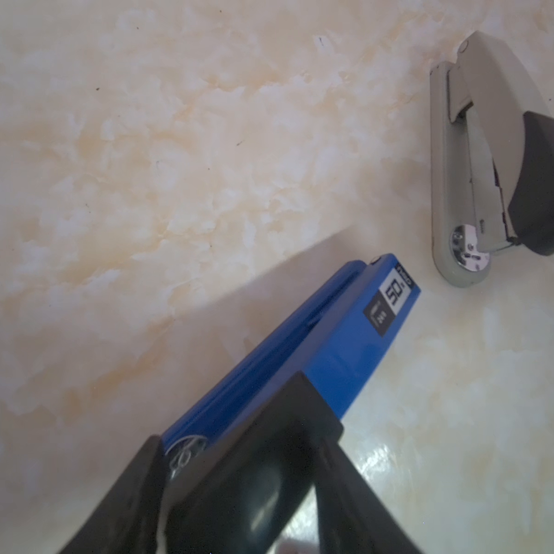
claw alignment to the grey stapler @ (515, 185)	right 14.5 centimetres, up 5.5 centimetres
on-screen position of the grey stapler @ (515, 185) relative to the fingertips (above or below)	above
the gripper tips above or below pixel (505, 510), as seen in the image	above
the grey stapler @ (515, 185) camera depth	15.9 centimetres
